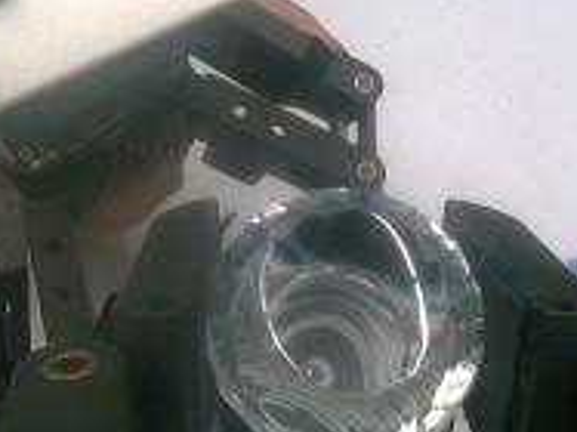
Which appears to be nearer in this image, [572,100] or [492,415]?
[492,415]

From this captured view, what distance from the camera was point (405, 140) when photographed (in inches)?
12.28

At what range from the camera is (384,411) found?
0.083 m

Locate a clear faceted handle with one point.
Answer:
(340, 316)

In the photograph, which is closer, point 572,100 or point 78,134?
point 78,134

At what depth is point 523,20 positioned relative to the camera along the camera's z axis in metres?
0.370

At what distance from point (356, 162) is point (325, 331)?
0.081m

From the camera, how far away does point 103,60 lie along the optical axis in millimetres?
101

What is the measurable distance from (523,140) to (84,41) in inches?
9.88

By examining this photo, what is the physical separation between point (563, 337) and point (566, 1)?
1.164ft

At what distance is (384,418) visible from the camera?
0.272 feet

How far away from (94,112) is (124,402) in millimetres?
91

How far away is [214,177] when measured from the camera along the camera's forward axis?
0.299 metres

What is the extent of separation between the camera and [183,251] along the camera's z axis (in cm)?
9.1

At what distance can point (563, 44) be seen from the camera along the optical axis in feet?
1.168

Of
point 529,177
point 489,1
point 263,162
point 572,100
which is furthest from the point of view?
point 489,1

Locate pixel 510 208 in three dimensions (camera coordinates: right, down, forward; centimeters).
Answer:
(9.3, -0.3, 28.3)

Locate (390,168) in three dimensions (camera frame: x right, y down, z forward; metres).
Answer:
(0.045, -0.021, 0.300)
